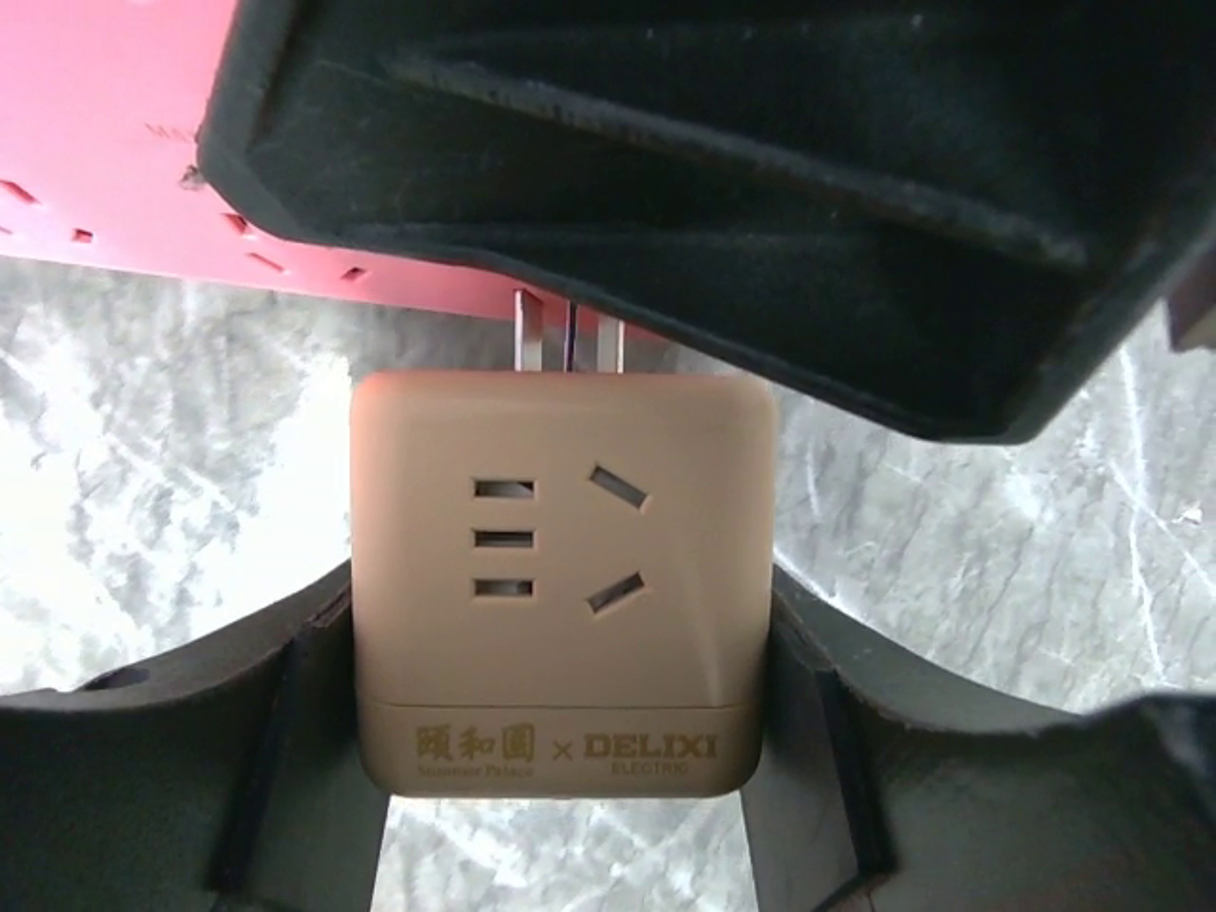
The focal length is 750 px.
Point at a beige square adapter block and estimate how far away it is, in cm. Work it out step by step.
Pixel: (563, 531)
Endpoints: (563, 375), (563, 795)
Size in the image = 795 - 375 = 420 px
Actual size ≈ 5.4 cm
Depth = focal length * actual size / size in the image = 750 * 5.4 / 420 = 9.6 cm
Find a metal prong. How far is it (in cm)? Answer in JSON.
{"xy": [529, 308], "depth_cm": 11.8}
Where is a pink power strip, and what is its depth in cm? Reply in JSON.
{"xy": [103, 76], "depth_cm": 7.2}
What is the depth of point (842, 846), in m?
0.07
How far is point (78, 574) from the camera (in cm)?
15.4
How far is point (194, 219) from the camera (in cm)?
10.1
